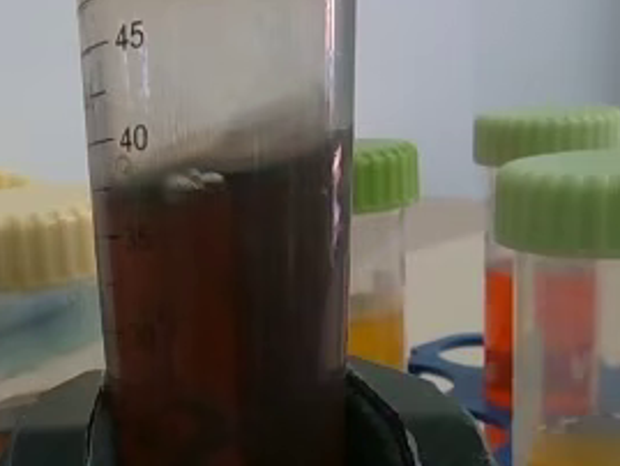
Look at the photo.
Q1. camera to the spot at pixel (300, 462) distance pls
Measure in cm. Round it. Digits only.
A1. 8

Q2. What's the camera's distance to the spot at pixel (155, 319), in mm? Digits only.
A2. 82

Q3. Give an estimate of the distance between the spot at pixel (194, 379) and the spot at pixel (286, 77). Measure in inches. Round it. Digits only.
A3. 1

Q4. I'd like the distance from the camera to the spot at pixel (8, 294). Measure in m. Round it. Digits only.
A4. 0.14

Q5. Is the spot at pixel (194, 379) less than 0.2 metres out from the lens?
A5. Yes

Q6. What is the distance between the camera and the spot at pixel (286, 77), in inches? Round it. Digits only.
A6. 3

